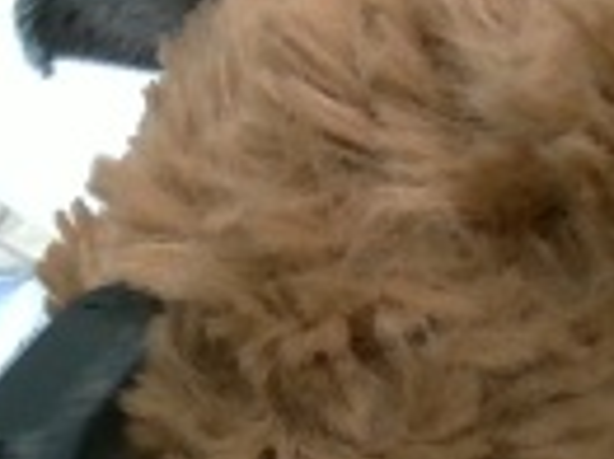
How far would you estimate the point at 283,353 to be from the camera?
8.4 cm

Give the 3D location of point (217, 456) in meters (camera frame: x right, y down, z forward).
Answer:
(-0.007, 0.018, 0.083)

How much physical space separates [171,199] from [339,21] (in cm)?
2.2

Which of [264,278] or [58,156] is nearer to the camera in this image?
[264,278]

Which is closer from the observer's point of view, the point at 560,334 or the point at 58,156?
the point at 560,334

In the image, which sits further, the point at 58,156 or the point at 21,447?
the point at 58,156

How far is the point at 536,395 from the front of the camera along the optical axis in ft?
0.257

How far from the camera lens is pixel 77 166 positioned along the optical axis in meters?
0.311

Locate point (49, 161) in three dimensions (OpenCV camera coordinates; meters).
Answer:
(-0.076, -0.020, 0.316)

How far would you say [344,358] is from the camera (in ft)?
0.270

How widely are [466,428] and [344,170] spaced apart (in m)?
0.024

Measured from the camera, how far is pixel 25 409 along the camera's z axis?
0.255ft

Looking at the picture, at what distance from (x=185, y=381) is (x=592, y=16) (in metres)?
0.045

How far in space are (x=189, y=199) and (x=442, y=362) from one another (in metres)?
0.029

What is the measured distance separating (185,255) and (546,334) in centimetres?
3.3

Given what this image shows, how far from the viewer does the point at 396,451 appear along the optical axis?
80 millimetres

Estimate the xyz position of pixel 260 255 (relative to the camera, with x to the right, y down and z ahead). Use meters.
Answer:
(-0.004, 0.002, 0.087)

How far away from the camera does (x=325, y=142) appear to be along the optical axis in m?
0.089

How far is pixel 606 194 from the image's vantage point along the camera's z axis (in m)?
0.078

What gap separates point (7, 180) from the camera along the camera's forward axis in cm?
31.6

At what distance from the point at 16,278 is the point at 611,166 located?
0.781 ft
